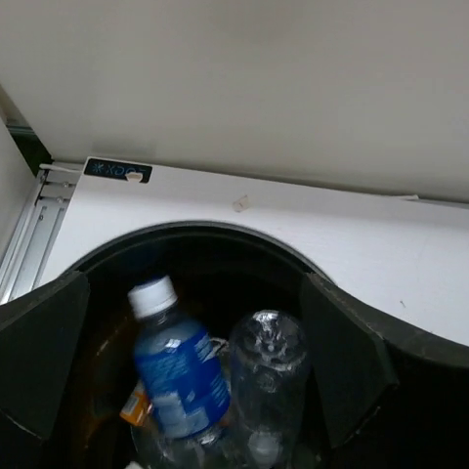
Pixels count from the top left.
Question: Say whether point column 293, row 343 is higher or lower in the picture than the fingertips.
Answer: Lower

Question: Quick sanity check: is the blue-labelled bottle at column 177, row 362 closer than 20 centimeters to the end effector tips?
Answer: Yes

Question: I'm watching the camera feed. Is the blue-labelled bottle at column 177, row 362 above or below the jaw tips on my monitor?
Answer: Below

